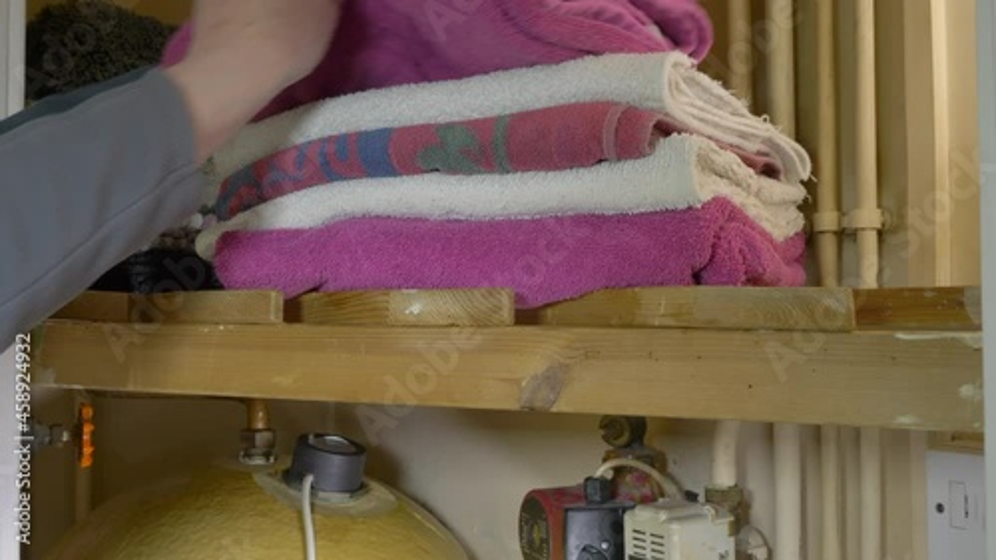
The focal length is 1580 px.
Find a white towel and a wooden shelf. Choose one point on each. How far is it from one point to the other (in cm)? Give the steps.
White towel: at (544, 194), depth ≈ 110.5 cm
Wooden shelf: at (552, 353), depth ≈ 103.4 cm
Gap in the image plane ≈ 10.9 cm
Depth gap = 110.5 - 103.4 = 7.1 cm
Distance = √(gap in the image plane² + depth gap²) = √(10.9² + 7.1²) = 13.0 cm
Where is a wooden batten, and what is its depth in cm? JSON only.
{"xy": [407, 307], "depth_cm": 110.9}
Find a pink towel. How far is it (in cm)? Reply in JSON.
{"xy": [514, 256], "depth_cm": 111.6}
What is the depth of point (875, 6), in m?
1.402
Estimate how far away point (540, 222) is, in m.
1.119
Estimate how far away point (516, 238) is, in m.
1.121
